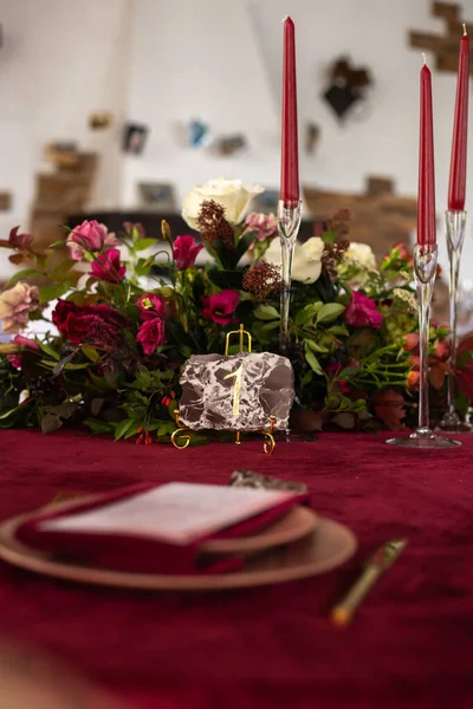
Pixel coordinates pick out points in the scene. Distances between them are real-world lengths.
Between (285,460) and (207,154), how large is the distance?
3.70 m

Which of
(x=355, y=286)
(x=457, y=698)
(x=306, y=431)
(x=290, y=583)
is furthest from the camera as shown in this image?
(x=355, y=286)

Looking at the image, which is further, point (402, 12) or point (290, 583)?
point (402, 12)

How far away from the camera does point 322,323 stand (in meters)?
1.05

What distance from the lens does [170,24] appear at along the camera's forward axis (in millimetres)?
4254

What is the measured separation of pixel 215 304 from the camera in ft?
3.19

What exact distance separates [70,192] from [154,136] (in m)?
0.50

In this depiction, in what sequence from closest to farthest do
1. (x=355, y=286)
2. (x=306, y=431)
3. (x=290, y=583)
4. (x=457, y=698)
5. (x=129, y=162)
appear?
(x=457, y=698) < (x=290, y=583) < (x=306, y=431) < (x=355, y=286) < (x=129, y=162)

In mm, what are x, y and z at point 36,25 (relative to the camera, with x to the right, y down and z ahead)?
(-970, -1594, 4090)

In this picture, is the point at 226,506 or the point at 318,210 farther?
the point at 318,210

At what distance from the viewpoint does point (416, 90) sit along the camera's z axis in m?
4.70

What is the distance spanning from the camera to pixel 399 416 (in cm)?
109

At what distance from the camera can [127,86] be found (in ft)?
13.7

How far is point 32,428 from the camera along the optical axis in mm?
1089

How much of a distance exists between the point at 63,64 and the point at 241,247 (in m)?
3.48

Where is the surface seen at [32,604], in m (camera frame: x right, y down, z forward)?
(-0.09, 0.11, 0.38)

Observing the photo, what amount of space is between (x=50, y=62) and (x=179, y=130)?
0.70 meters

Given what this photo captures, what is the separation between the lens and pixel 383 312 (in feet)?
3.76

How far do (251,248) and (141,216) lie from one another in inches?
116

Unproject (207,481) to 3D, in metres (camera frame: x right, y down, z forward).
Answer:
(-0.02, 0.10, 0.69)

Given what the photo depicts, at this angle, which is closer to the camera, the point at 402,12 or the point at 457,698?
the point at 457,698

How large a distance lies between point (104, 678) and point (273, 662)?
0.06m

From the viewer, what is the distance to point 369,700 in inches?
11.4
